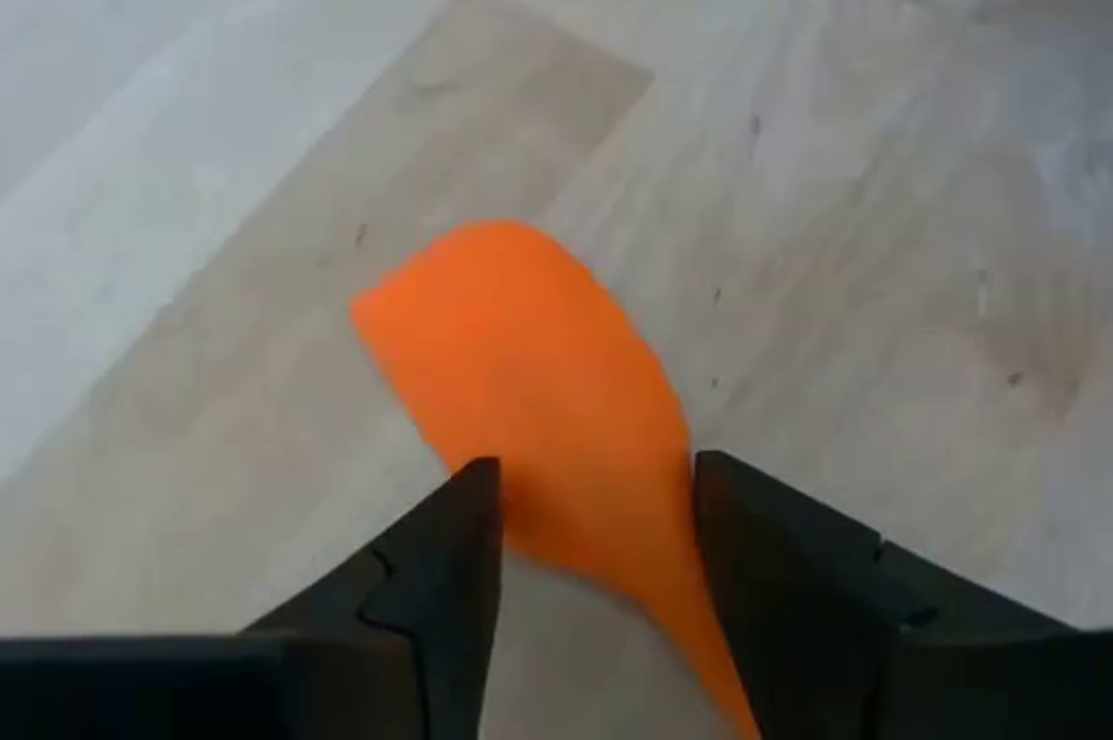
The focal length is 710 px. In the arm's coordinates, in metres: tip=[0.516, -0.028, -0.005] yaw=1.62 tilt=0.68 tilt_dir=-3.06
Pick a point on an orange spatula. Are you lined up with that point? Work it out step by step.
Orange spatula: pixel (554, 427)
Spot straight below the gripper: (591, 478)
Offset right in the image ~ -0.006 m
Offset up in the image ~ 0.007 m
Image right, in the arm's axes = (cos(yaw), sin(yaw)) = (cos(1.62), sin(1.62)) = (-0.049, 0.999)
Image up, in the arm's axes = (-sin(yaw), cos(yaw)) = (-0.999, -0.049)
Move = offset right * image right + offset up * image up = -0.006 * (-0.049, 0.999) + 0.007 * (-0.999, -0.049) = (-0.007, -0.006) m
New position = tip + move = (0.516, -0.028) + (-0.007, -0.006) = (0.509, -0.034) m
Length of the move = sqrt((-0.007)**2 + (-0.006)**2) = 0.009 m
Lined up (within 0.02 m)? 0.009 < 0.02, so yes
